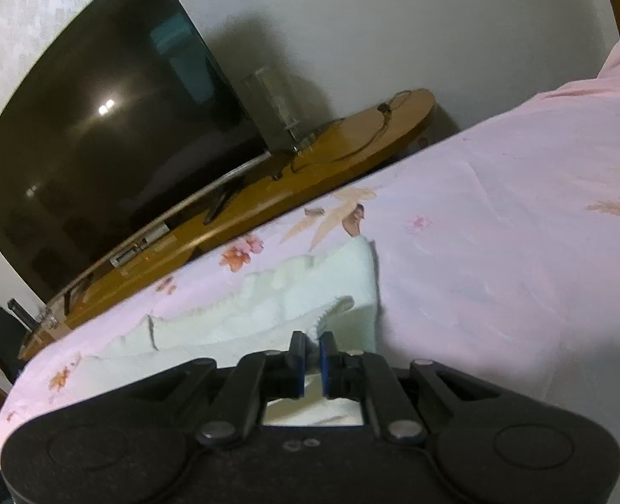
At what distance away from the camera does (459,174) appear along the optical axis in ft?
0.98

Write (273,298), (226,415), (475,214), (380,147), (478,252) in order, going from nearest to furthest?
(226,415) → (478,252) → (475,214) → (273,298) → (380,147)

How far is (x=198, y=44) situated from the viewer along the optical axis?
61.2 cm

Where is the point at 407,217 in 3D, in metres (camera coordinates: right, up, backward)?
(0.092, 0.033, -0.287)

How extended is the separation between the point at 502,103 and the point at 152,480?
1.28m

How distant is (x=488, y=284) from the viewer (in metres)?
0.19

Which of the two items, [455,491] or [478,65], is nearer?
[455,491]

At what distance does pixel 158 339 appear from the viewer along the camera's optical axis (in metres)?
0.32

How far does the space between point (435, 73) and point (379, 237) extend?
899 millimetres

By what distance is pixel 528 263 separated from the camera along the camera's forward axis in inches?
7.15

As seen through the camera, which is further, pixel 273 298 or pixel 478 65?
pixel 478 65

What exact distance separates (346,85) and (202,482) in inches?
41.27

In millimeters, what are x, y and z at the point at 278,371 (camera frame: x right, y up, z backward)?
(-11, -39, -98)

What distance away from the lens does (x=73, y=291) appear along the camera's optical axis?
40.24 inches

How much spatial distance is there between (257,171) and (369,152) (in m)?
0.35

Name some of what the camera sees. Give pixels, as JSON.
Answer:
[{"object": "clear container", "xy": [273, 106]}]

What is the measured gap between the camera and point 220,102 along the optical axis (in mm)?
707

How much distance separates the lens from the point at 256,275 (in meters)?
0.33
